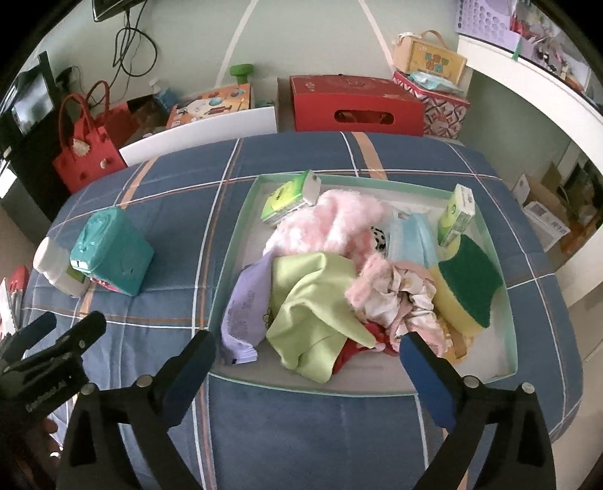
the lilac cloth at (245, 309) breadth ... 0.033 meters.
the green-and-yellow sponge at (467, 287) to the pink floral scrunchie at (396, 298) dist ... 0.073 meters.
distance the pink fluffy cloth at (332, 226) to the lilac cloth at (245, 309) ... 0.095 meters.
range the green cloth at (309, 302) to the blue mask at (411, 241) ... 0.123 meters.
